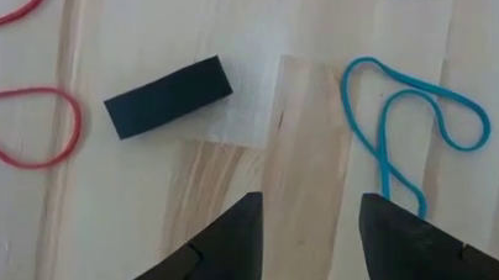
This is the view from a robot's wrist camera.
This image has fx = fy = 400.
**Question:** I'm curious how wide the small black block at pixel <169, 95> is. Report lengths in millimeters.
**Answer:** 19 millimeters

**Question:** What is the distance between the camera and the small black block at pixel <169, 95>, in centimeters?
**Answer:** 17.6 centimeters

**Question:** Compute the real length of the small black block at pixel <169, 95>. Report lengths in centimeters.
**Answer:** 5.4 centimeters

